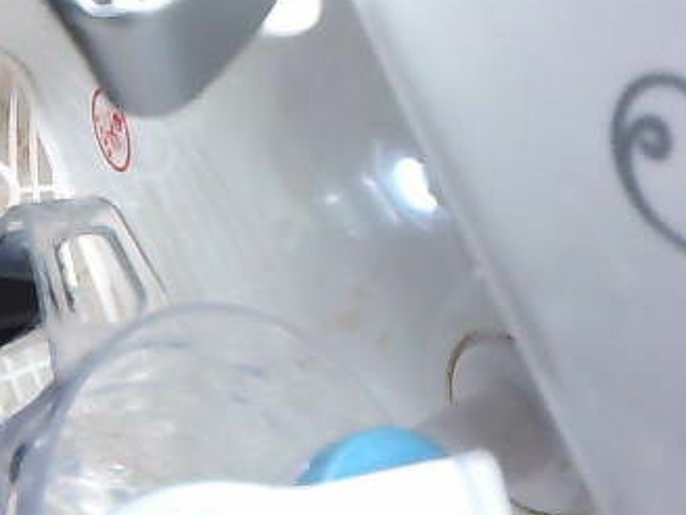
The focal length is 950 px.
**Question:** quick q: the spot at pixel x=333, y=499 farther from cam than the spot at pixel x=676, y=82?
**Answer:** yes

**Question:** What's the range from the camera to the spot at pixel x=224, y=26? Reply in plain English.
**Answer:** It's 3.3 in away.

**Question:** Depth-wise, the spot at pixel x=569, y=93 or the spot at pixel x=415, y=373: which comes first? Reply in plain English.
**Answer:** That would be the spot at pixel x=569, y=93.

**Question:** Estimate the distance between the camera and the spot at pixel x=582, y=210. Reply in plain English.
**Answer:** It's roughly 3.5 in from the lens.

